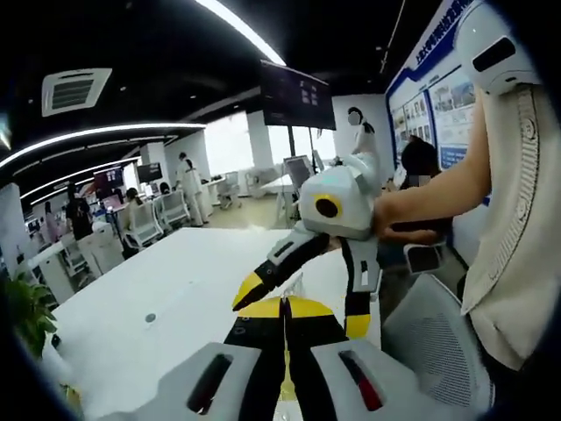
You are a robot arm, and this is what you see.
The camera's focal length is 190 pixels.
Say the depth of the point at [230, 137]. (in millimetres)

approximately 5151 millimetres

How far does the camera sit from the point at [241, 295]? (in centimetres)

approximately 17.8 centimetres

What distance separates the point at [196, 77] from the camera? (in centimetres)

approximately 250.3 centimetres

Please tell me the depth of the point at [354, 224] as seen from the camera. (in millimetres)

approximately 167 millimetres

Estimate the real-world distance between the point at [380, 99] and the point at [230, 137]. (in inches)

approximately 173.1 inches

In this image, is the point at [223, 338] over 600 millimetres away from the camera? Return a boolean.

false

